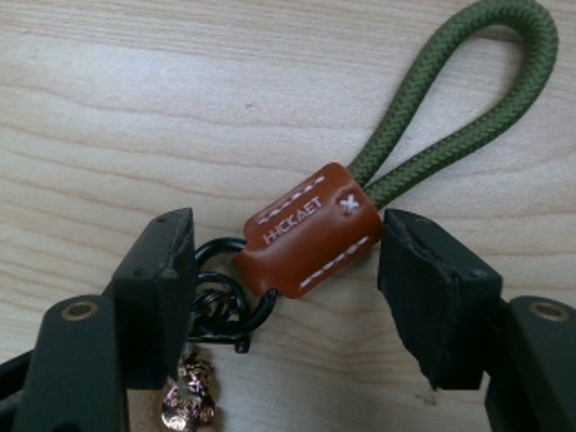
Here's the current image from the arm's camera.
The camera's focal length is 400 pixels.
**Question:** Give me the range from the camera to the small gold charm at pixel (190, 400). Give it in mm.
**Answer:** 111 millimeters.

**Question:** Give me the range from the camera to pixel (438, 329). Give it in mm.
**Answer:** 73 millimeters.

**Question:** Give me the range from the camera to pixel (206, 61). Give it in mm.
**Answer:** 115 millimeters.

